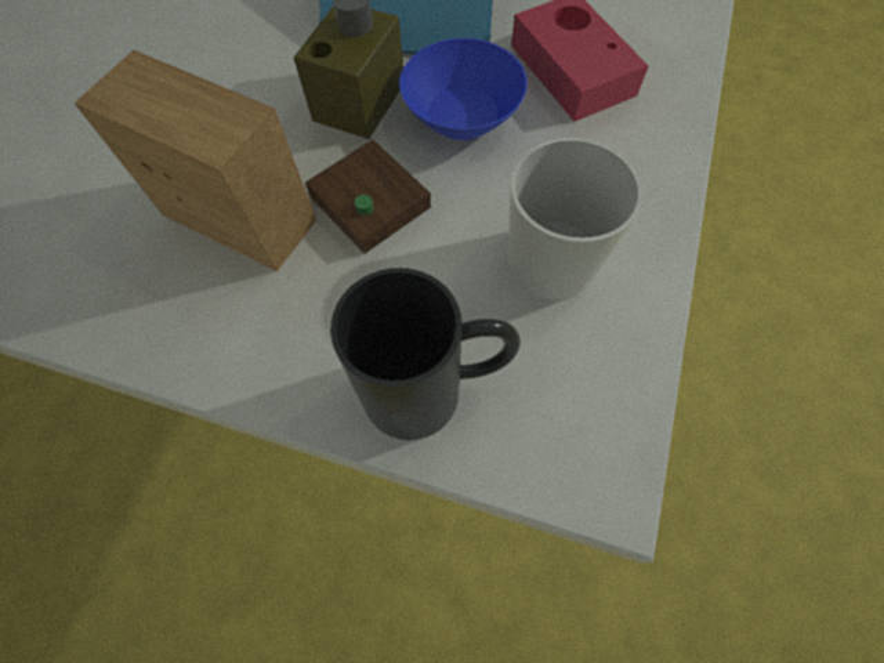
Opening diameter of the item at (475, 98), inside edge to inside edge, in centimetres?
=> 10.4 centimeters
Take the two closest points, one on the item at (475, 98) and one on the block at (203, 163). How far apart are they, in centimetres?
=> 11.2 centimeters
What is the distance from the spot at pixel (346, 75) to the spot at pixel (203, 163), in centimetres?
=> 15.7 centimeters
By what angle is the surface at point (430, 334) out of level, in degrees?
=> 90°
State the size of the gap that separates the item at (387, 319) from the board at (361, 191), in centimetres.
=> 8.7 centimeters
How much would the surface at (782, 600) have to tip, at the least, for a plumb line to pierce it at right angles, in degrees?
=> 0°
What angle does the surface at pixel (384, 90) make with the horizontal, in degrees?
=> 90°
